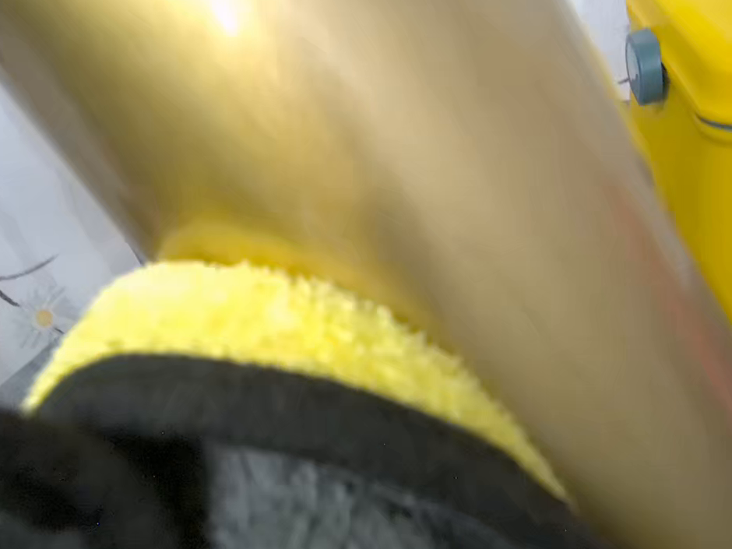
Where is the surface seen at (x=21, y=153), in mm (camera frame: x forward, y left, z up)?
(548, 387, 128)

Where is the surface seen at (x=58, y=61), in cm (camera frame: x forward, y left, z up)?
(6.0, 3.7, 2.4)

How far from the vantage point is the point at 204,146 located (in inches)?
2.37

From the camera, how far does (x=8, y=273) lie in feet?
1.801

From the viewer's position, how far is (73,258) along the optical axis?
0.603 meters

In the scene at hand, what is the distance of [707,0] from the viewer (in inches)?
11.58

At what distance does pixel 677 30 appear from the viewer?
11.30 inches

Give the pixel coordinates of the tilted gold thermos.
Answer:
(337, 103)

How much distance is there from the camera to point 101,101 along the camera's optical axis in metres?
0.061

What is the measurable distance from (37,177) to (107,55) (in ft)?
2.036

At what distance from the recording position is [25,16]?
0.058m

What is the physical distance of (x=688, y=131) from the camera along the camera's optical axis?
283 millimetres
